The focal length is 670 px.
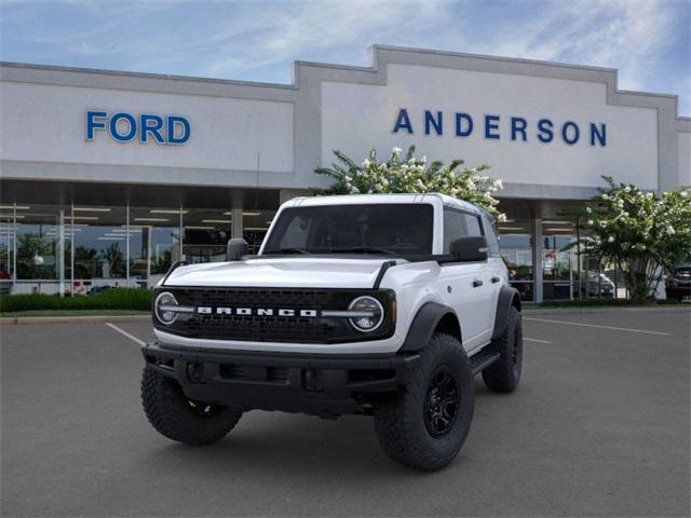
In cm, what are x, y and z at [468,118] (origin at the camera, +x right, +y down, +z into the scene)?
(381, -438, 2070)

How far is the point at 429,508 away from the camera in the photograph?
12.4 ft

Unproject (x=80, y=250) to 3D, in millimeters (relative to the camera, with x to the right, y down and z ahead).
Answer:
(-8781, -268, 22078)

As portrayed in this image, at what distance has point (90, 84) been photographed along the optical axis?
17469 mm

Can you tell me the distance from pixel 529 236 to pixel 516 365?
20.3 m

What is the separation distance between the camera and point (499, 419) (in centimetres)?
592

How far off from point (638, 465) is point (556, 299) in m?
22.9

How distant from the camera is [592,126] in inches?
878

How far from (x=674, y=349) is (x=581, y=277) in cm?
1683

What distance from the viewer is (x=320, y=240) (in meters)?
5.68

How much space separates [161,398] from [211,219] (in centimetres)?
1923

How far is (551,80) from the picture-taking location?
856 inches

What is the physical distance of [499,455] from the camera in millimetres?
4789

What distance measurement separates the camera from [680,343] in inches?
458

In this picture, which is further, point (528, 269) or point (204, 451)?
point (528, 269)

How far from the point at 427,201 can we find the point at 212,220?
61.3 ft

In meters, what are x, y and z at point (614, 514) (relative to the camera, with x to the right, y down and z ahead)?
(1.50, 1.42, 3.71)

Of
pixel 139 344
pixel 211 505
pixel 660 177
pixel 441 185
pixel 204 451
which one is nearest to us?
pixel 211 505

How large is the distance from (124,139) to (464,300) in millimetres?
14397

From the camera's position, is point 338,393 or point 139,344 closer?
point 338,393

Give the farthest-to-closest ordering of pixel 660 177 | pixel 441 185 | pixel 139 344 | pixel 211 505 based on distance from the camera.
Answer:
pixel 660 177 → pixel 441 185 → pixel 139 344 → pixel 211 505

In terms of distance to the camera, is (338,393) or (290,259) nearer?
(338,393)

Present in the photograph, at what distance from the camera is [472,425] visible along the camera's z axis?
5660mm
